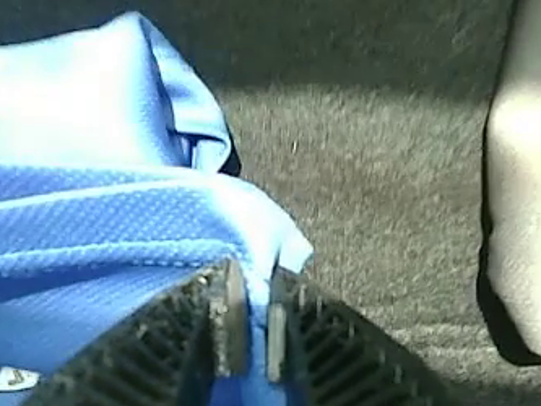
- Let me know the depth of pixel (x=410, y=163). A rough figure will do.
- 21cm
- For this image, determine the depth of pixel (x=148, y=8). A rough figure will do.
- 21cm
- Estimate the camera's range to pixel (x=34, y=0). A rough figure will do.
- 21cm
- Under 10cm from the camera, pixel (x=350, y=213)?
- No
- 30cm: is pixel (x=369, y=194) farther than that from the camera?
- No
